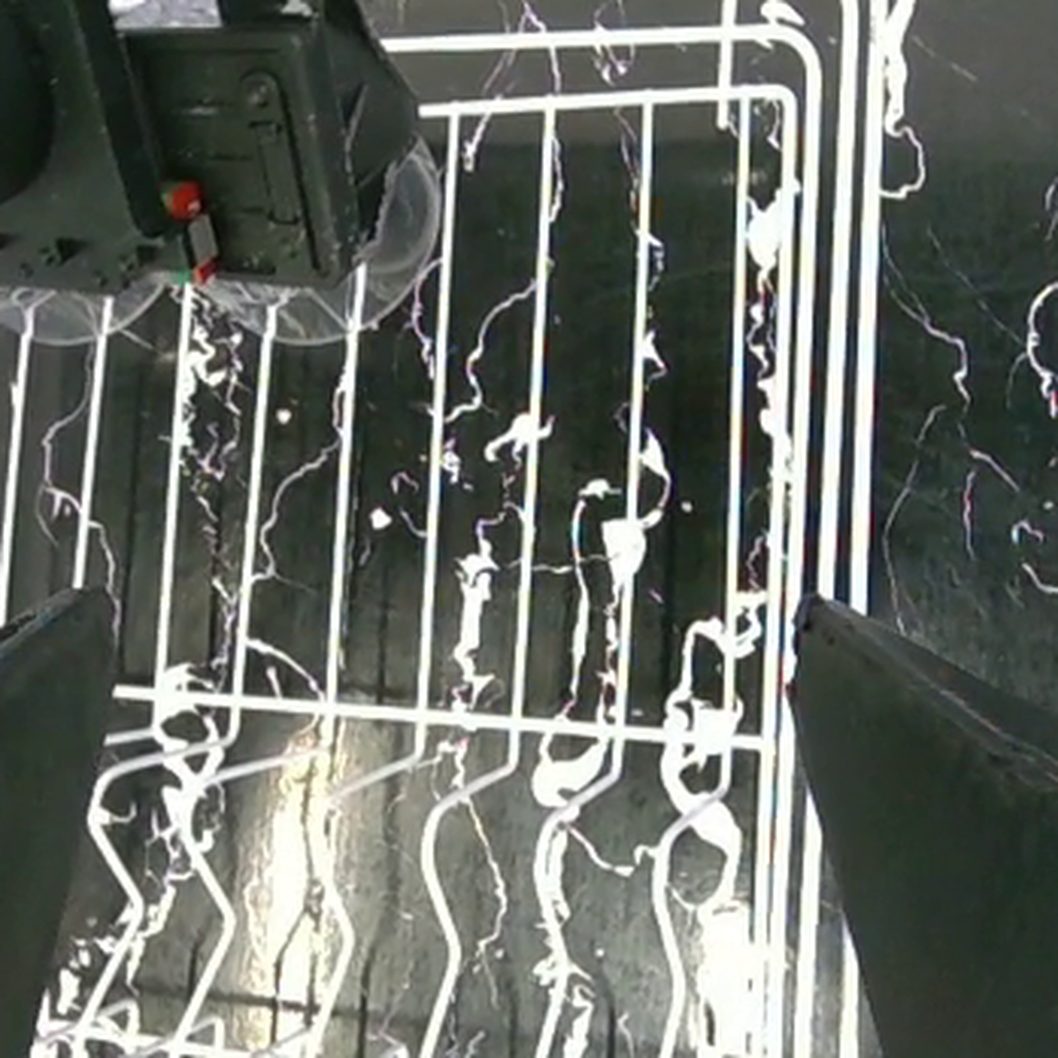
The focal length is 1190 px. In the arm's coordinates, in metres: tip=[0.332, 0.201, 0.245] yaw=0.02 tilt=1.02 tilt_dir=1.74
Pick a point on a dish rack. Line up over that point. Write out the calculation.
Dish rack: at (744, 46)
Going straight down, the gripper lands at: (628, 630)
Gap right in the image ≈ 0.043 m
Gap up in the image ≈ 0.184 m
Image right, in the arm's axes = (cos(yaw), sin(yaw)) = (cos(0.02), sin(0.02)) = (1.000, 0.020)
Image up, in the arm's axes = (-sin(yaw), cos(yaw)) = (-0.020, 1.000)
Move = gap right * image right + gap up * image up = 0.043 * (1.000, 0.020) + 0.184 * (-0.020, 1.000) = (0.039, 0.185) m
Target = tip + move = (0.332, 0.201) + (0.039, 0.185) = (0.371, 0.386) m
Distance to move = sqrt(0.039^2 + 0.185^2) = 0.189 m
Lined up before the move (within 0.02 m)? 0.189 >= 0.02, so no
